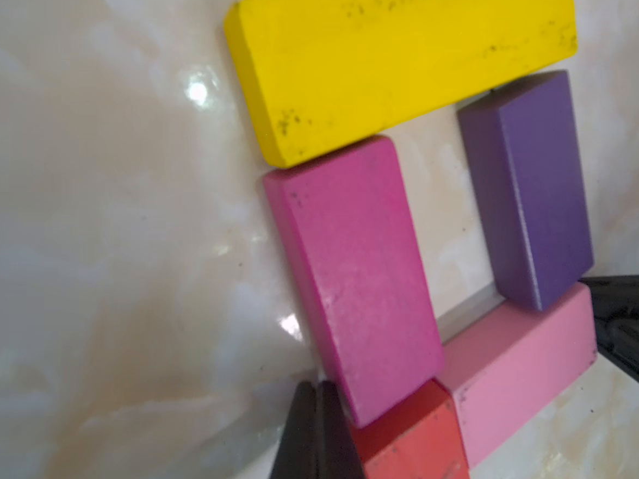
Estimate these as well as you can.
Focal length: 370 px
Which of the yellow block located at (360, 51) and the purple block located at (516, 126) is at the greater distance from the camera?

the purple block

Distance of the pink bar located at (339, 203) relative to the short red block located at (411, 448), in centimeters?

6.2 cm

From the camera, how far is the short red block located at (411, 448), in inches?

3.6 in

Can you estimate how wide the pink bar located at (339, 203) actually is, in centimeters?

3.0 cm

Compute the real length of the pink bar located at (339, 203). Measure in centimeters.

6.0 cm

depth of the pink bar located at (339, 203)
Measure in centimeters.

7.6 cm

